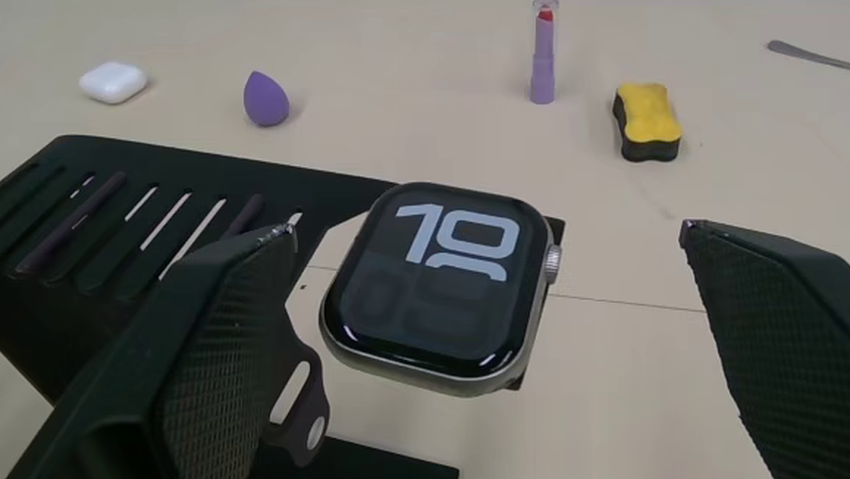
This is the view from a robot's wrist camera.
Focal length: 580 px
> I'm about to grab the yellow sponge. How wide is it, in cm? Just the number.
4.0
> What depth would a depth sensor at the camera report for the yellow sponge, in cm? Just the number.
39.1
